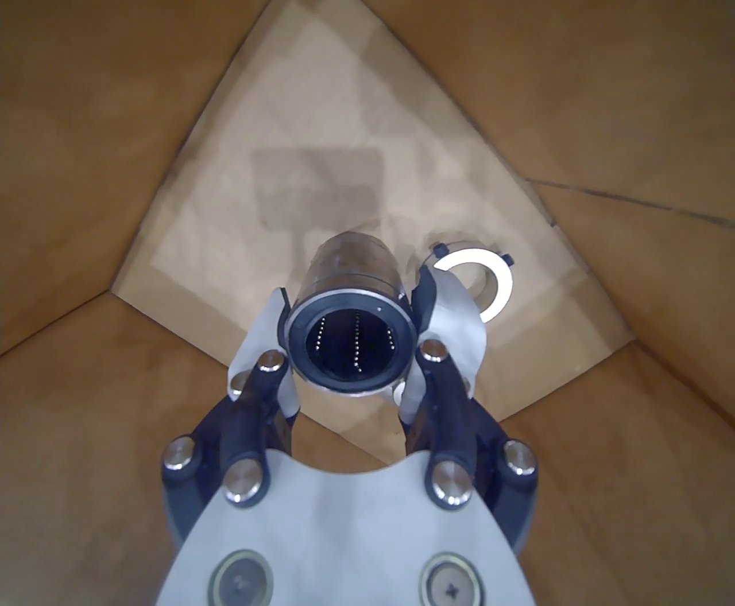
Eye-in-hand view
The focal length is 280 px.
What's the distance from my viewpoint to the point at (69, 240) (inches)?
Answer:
approximately 4.1 in
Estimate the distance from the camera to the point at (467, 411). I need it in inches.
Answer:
approximately 2.8 in
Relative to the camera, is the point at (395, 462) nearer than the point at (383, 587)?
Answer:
no
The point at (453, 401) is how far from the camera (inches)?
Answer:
approximately 2.9 in
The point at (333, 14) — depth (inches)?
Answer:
approximately 4.2 in
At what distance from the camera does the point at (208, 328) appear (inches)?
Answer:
approximately 7.3 in
